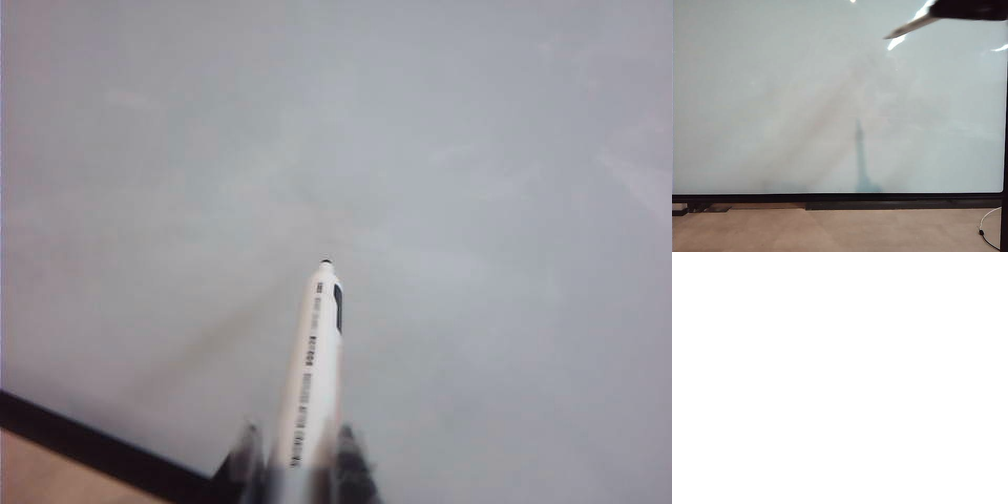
Question: Report the depth value at the spot at (14, 439). (in centimeters) Number only.
Answer: 51.3

Question: please estimate depth for the spot at (453, 479)
(in centimeters) Number only.
Answer: 36.1

Question: Distance of the spot at (433, 330) relative to the spot at (372, 403)? (in centimeters) Number only.
Answer: 8.0

Question: Which is the more distant of the spot at (189, 436) and the spot at (478, 450)?
Answer: spot at (189, 436)

